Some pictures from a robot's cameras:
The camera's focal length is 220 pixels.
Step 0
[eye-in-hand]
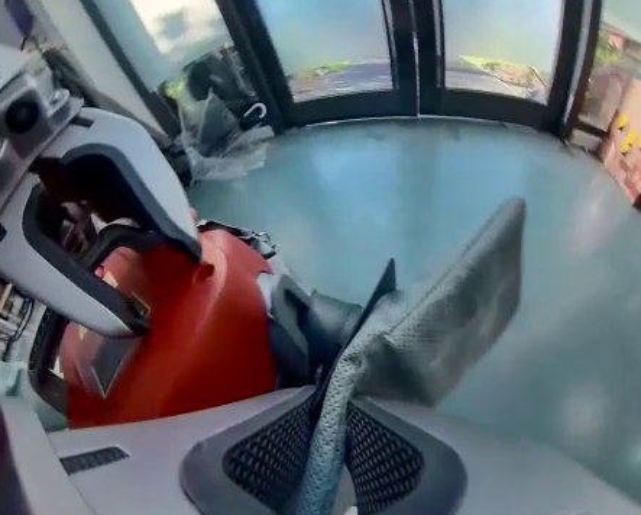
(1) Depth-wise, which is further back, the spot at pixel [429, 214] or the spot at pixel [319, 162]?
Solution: The spot at pixel [319, 162].
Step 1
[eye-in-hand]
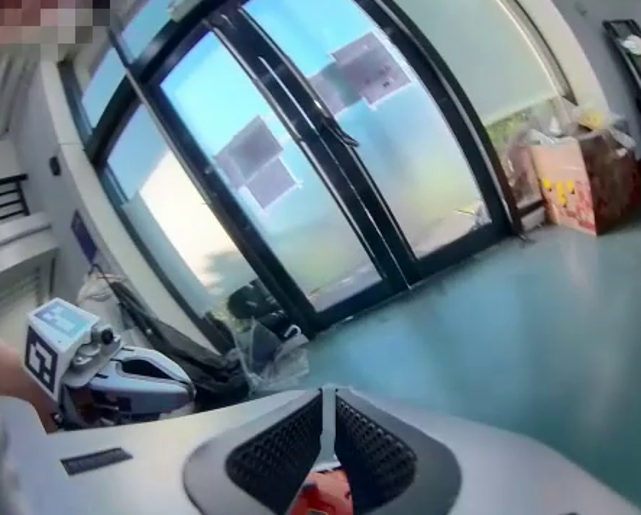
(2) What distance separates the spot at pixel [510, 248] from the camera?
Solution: 110.3 cm.
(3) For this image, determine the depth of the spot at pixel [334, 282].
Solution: 155.1 cm.
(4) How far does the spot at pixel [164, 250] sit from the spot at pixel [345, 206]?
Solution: 155.6 cm.
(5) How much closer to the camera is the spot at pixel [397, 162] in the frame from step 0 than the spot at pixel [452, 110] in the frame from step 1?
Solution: 22.8 cm.
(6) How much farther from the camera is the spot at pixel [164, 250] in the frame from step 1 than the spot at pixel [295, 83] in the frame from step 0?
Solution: 58.2 cm.
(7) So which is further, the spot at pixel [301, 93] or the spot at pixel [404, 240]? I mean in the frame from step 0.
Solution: The spot at pixel [301, 93].
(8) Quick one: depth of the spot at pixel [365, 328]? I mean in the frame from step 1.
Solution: 133.4 cm.
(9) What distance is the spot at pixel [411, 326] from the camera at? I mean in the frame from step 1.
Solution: 110.0 cm.
